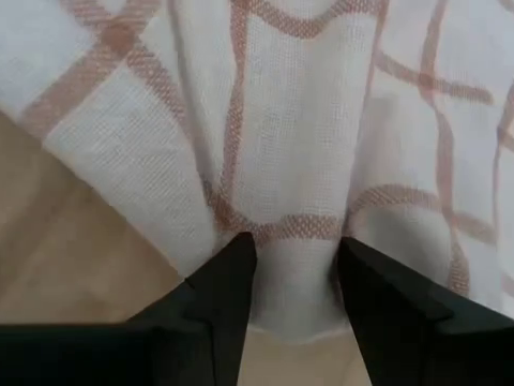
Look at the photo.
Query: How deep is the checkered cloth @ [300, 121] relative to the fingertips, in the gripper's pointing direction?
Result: Something like 0.007 meters.
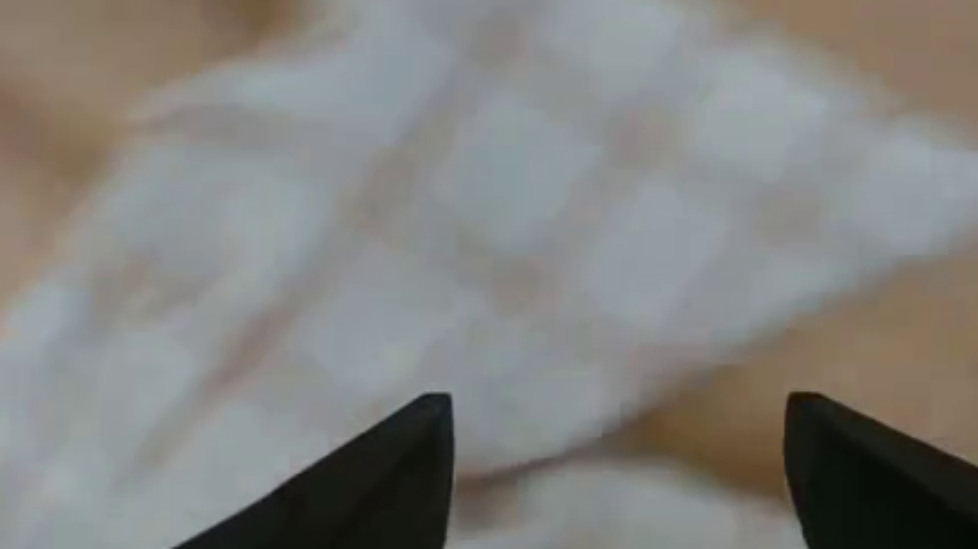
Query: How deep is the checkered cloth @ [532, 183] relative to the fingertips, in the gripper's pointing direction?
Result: Something like 0.159 meters.
